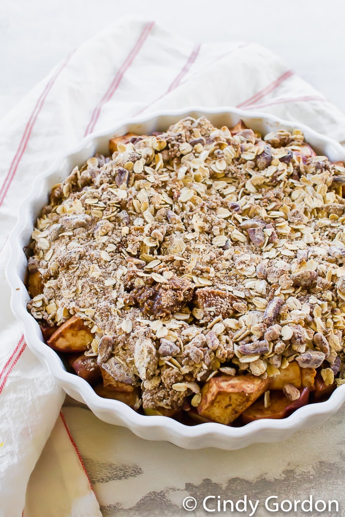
the apple chunk with red skin at x=229, y=396 breadth: 23 mm
the apple chunk with red skin at x=229, y=396 depth value: 426 mm
the apple chunk with red skin at x=229, y=396 tip-to-tip length: 40 mm
